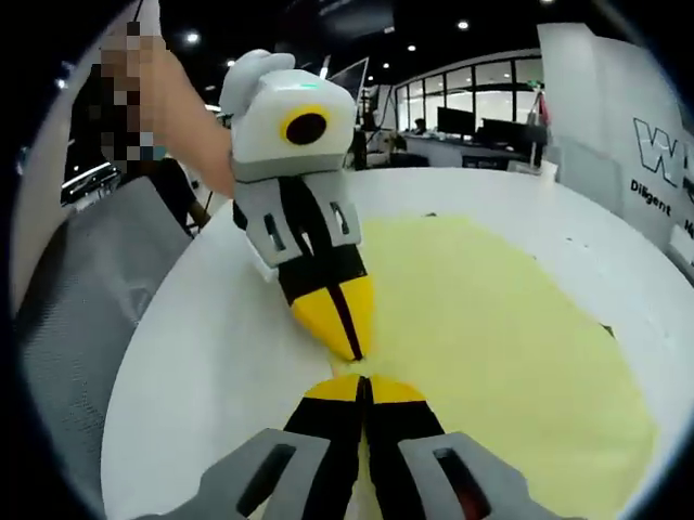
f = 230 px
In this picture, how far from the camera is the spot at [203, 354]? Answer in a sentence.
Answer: The spot at [203, 354] has a depth from the camera of 13.5 cm.
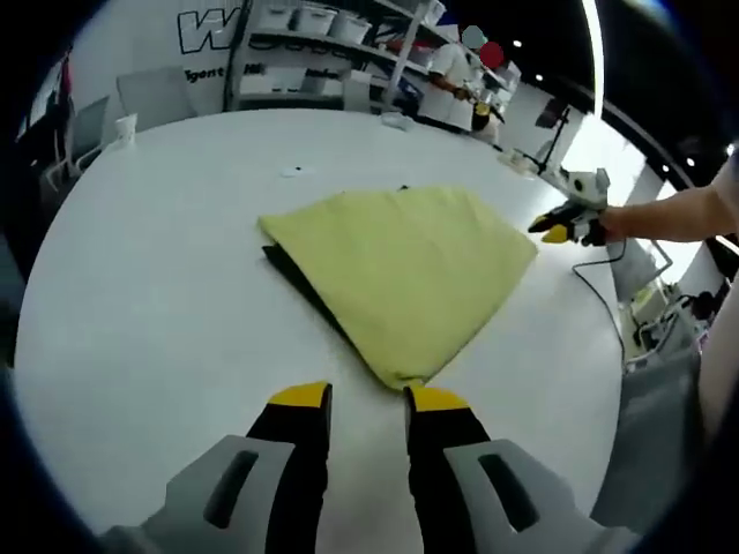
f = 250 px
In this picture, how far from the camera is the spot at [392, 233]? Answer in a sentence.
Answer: The spot at [392, 233] has a depth from the camera of 26.9 cm.
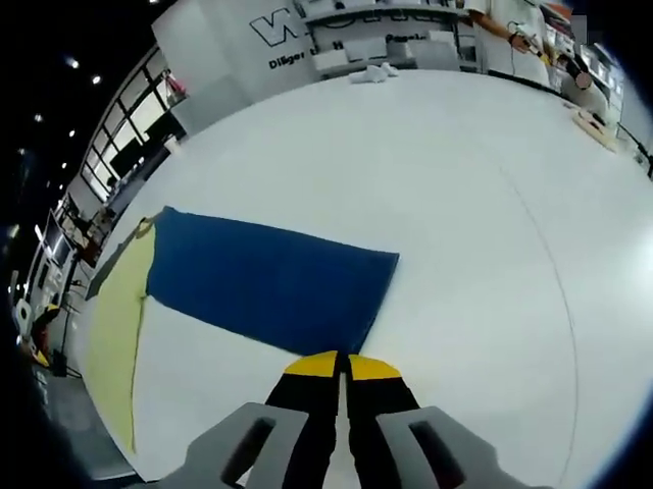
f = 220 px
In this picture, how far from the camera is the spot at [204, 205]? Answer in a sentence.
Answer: The spot at [204, 205] has a depth from the camera of 28.4 cm.
